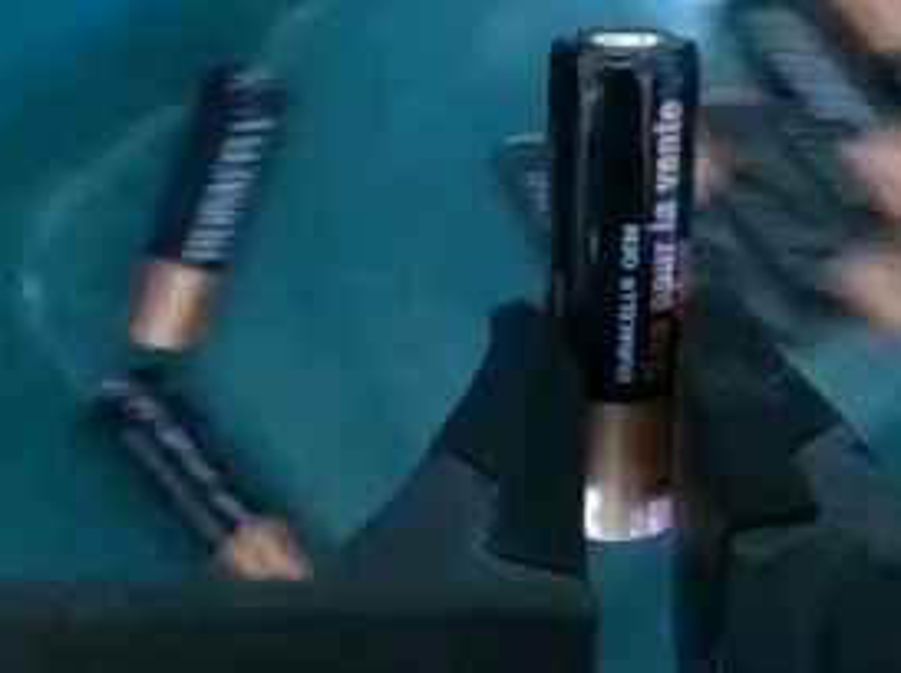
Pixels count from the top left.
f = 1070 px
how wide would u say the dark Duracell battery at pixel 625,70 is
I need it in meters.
0.011 m
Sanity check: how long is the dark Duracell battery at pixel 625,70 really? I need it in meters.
0.041 m
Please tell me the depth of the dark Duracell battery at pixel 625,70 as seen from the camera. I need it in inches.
3.5 in
